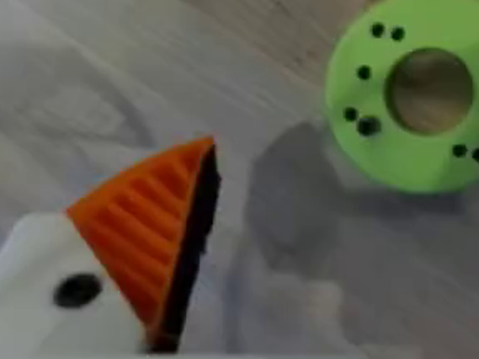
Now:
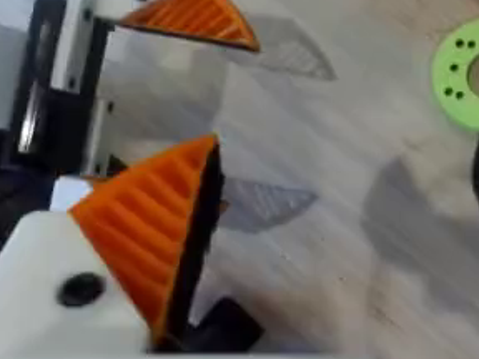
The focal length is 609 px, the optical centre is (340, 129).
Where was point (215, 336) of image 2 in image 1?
out of view
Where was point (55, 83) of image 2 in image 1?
out of view
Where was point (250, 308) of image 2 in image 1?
out of view
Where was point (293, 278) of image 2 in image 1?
out of view
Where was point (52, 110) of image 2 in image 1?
out of view
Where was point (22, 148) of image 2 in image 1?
out of view
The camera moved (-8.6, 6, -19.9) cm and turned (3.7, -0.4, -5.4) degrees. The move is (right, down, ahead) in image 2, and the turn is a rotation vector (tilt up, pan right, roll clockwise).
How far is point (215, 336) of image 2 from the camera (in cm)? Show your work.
Match in image 1: out of view, so can't triangulate
Depth ~ 48.9 cm
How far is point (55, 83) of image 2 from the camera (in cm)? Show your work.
Match in image 1: out of view, so can't triangulate
Depth ~ 33.3 cm
